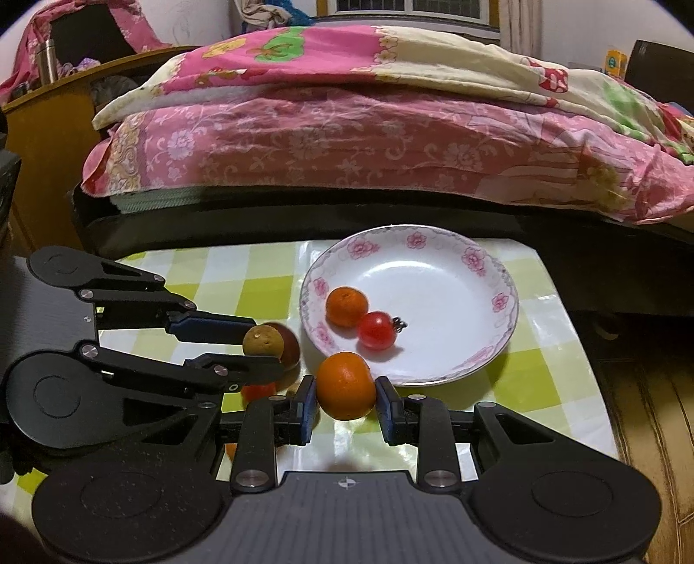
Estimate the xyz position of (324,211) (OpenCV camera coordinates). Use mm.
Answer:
(-28, -104, 344)

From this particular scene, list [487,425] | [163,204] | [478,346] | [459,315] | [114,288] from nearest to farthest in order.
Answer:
[487,425], [114,288], [478,346], [459,315], [163,204]

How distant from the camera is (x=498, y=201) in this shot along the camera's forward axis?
311mm

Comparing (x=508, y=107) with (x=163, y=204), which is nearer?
(x=508, y=107)

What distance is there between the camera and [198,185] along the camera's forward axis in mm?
344

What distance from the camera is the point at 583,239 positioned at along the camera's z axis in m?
0.323

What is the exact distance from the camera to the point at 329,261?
30.1 cm

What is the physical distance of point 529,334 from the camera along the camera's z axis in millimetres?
252

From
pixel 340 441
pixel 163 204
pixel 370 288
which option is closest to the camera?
pixel 340 441

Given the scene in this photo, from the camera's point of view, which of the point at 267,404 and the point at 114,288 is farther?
the point at 114,288

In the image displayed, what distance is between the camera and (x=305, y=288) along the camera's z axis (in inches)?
10.69

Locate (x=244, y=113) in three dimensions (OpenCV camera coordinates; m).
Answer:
(-0.119, -0.218, 0.303)

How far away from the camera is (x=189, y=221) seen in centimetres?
36.5

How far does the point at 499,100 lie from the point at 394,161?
15.2cm

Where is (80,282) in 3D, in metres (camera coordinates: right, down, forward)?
(-0.131, -0.011, 0.115)

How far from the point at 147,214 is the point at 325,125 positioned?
0.271 m

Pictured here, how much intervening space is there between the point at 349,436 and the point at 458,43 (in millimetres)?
462

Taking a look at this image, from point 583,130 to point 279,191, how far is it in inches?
14.59

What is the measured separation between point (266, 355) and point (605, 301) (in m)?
0.489

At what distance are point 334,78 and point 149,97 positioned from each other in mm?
272

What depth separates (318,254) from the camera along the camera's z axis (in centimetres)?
34.3

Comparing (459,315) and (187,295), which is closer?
(459,315)

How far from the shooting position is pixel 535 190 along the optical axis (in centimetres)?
30.1
